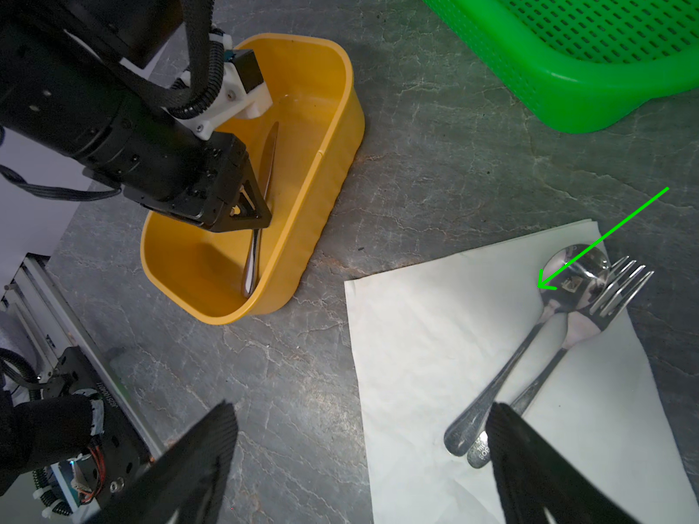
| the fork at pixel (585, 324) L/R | right |
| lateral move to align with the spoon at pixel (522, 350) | 12 centimetres right |
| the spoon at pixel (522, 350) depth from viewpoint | 21 centimetres |
